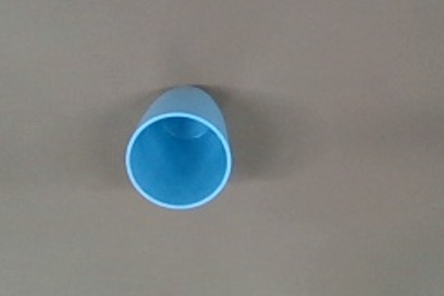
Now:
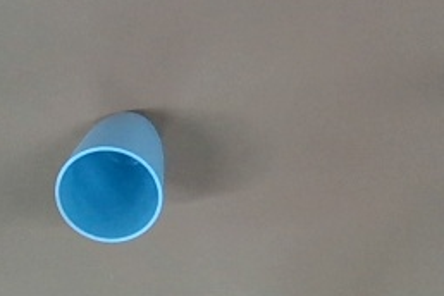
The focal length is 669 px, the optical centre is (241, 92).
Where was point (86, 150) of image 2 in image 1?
[162, 115]
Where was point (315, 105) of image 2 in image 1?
[374, 103]
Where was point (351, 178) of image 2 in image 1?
[396, 178]
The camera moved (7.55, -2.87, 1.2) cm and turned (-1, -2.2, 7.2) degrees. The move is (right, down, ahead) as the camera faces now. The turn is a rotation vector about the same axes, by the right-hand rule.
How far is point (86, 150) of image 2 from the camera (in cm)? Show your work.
Same point in image 1: (162, 115)
Lens distortion: small
Without the rotation = (162, 115) rotated by (1, 2.2, -7.2) degrees = (191, 111)
Parallax in x = 191 - 86 = 105 px
Pixels from centre = 191 - 241 = -50 px
Depth = (focal length * move right - pixels from centre * move ahead) / parallax = (669 * 7.55 - (-50) * 1.2) / 105 = (5050.95 - (-60)) / 105 = 5110.95 / 105 = 48.7 cm
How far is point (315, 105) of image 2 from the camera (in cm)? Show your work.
Same point in image 1: (374, 103)
Lens distortion: small
Without the rotation = (374, 103) rotated by (1, 2.2, -7.2) degrees = (400, 73)
Parallax in x = 400 - 315 = 85 px
Pixels from centre = 400 - 241 = 159 px
Depth = (focal length * move right - pixels from centre * move ahead) / parallax = (669 * 7.55 - 159 * 1.2) / 85 = (5050.95 - 190.8) / 85 = 4860.15 / 85 = 57.2 cm
